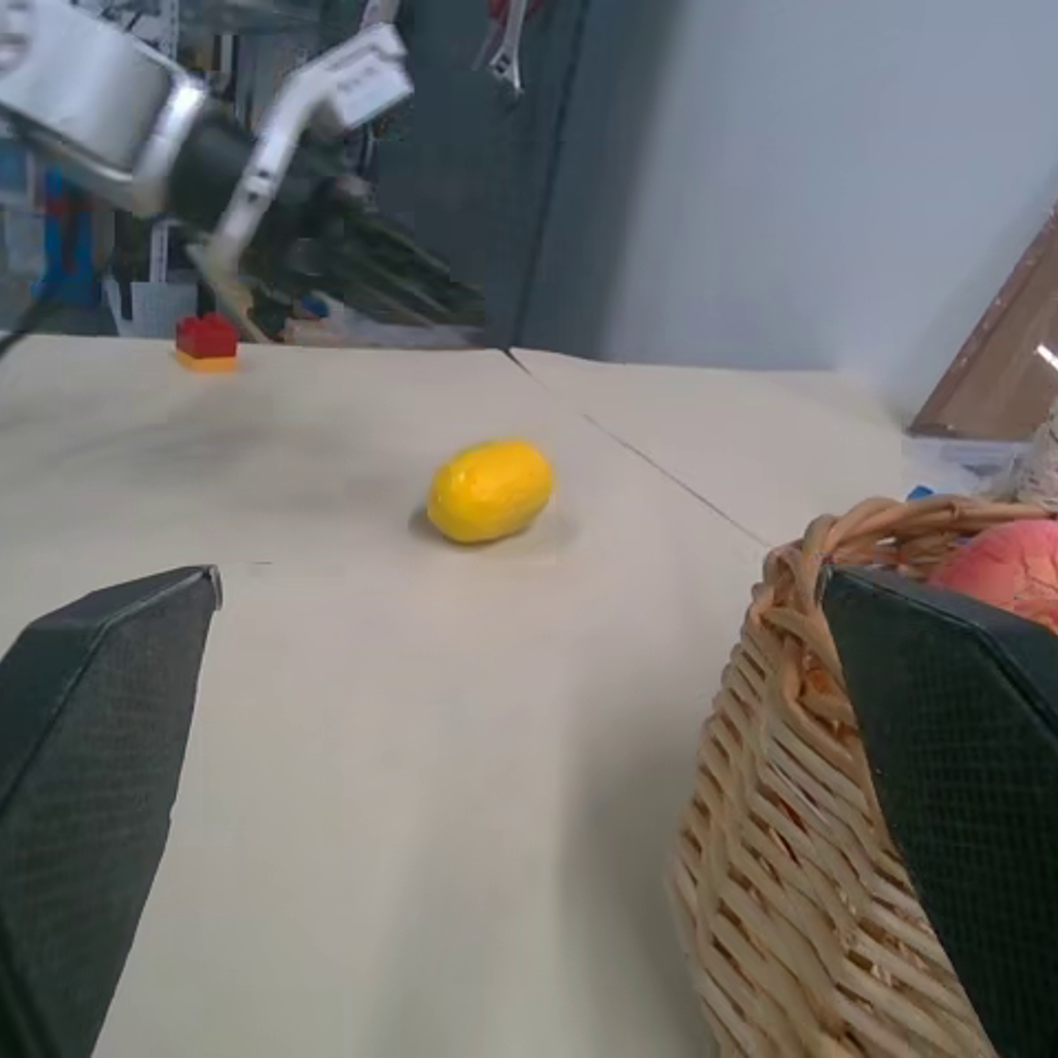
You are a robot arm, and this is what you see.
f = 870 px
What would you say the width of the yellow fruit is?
Roughly 4.3 cm.

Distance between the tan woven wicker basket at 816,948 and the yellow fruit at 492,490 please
~25.4 cm

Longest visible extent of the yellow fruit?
6.1 cm or so.

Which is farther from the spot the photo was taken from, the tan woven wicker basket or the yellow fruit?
The yellow fruit is deeper.

